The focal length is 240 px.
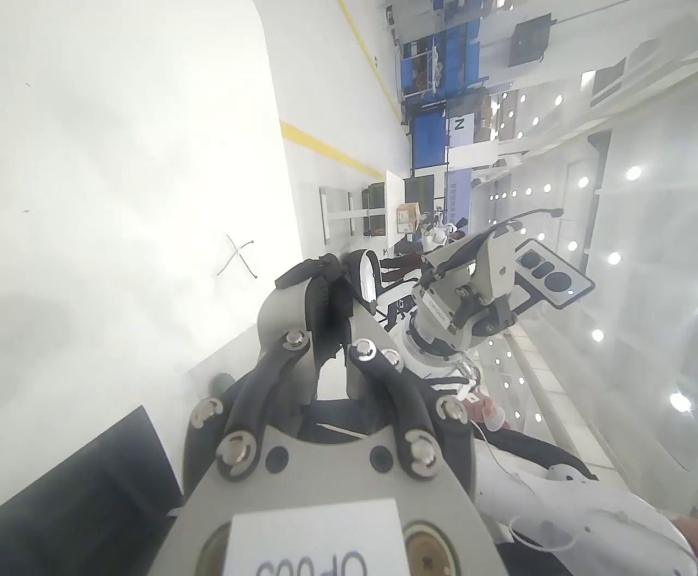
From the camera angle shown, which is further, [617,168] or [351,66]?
[617,168]

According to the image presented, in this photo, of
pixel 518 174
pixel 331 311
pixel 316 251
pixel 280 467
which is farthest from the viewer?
pixel 518 174

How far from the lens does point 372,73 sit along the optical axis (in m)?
3.342

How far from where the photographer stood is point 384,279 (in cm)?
293.2

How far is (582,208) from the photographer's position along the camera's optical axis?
4.660 meters

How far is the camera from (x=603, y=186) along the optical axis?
425.7 centimetres

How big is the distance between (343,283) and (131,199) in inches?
12.34

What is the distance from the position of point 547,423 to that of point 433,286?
6.156m

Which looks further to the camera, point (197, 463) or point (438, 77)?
point (438, 77)

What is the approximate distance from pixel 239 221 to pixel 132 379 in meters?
0.284

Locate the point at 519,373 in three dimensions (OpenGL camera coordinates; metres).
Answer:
(3.874, -1.848, -5.123)

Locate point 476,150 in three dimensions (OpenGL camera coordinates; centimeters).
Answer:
(312.1, 301.4, -539.2)

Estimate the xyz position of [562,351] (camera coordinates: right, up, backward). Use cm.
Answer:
(456.8, -131.5, -489.3)

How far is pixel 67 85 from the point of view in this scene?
23.7cm

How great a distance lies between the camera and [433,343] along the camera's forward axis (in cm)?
24.7

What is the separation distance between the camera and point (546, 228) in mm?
5457

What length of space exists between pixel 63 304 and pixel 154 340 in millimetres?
97

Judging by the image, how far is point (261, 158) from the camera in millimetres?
491

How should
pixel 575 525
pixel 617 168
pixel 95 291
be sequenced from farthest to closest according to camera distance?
pixel 617 168 > pixel 575 525 > pixel 95 291

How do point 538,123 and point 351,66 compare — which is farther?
point 538,123

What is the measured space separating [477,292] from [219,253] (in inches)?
14.88

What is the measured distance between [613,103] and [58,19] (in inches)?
251.22

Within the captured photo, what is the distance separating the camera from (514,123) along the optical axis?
532.3 centimetres
